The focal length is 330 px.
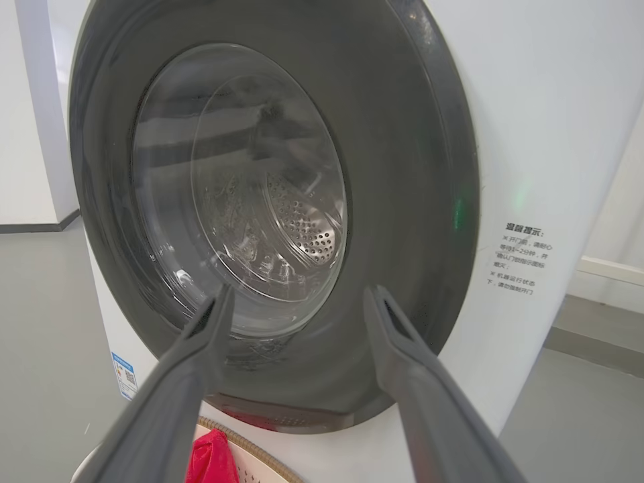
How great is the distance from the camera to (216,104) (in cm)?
31.5

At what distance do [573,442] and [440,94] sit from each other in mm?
775

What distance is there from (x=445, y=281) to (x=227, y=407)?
0.29 metres

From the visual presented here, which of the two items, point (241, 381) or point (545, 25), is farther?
point (241, 381)

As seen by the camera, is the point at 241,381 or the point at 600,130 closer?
the point at 600,130

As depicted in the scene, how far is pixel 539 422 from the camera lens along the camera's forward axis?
69.0cm

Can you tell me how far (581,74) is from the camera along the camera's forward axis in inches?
7.29

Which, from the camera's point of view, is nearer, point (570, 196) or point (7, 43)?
point (570, 196)

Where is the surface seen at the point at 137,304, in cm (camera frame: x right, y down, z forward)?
(-24.0, 8.1, 40.3)

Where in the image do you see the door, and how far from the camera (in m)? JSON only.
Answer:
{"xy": [396, 168], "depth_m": 0.209}

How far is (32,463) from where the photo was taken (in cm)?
46.9

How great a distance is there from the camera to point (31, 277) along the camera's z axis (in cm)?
97.8

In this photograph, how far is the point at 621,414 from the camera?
2.403ft

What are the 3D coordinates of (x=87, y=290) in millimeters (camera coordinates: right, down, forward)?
(-725, 151, 942)

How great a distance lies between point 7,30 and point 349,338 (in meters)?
1.53

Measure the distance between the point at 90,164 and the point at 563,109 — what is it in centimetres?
45.2

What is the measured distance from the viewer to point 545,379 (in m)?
0.82

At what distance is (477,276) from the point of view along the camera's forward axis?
23.9 centimetres
